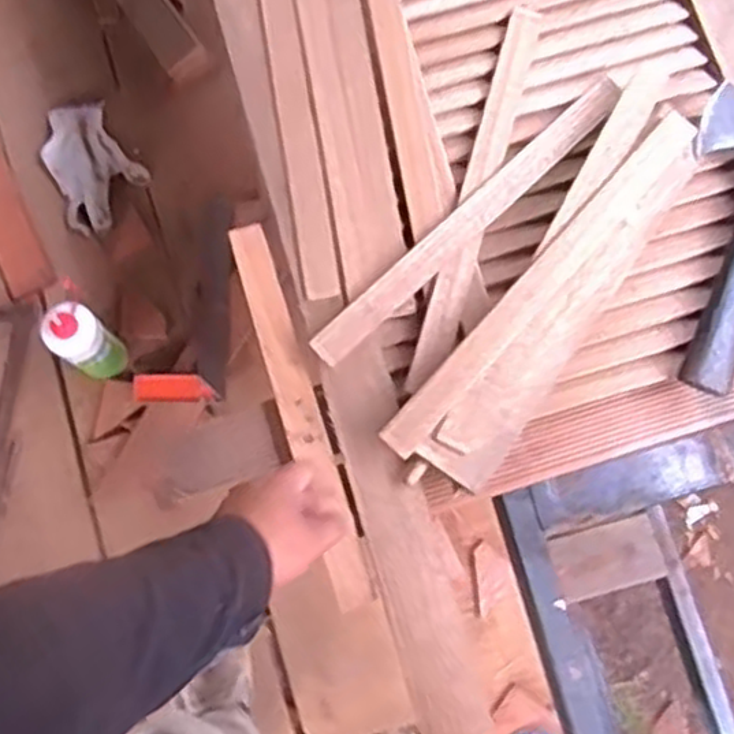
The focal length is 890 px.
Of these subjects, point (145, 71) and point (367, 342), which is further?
point (145, 71)

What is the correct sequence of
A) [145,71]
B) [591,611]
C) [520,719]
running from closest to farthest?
[520,719] → [145,71] → [591,611]

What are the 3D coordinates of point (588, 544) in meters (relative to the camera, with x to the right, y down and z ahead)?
(0.308, 0.246, 1.240)

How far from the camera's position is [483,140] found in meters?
0.83

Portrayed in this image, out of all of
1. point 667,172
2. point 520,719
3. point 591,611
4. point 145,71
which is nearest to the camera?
point 667,172

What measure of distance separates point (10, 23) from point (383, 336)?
2.992 feet

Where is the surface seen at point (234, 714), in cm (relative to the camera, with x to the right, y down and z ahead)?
(-16.0, 41.9, 108.0)

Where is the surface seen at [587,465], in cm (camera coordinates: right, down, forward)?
(21.0, 9.3, 84.8)

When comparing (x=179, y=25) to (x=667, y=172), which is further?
(x=179, y=25)

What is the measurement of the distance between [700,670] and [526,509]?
22.35 inches

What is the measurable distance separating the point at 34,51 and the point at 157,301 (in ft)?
1.45

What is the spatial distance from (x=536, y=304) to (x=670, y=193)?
0.17 metres

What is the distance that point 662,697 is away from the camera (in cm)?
185.4

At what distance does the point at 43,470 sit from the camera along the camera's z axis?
47.99 inches

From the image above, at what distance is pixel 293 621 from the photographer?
4.001ft

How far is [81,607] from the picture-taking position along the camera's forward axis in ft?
1.48

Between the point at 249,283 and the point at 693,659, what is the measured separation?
2.833 feet

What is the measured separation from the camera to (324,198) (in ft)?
2.69

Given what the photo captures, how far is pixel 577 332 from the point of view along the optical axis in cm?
78.4

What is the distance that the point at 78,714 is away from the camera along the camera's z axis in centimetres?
43.7

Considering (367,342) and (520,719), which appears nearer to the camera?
(367,342)

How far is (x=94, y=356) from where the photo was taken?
3.625 ft

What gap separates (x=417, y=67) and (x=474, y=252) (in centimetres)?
19.9
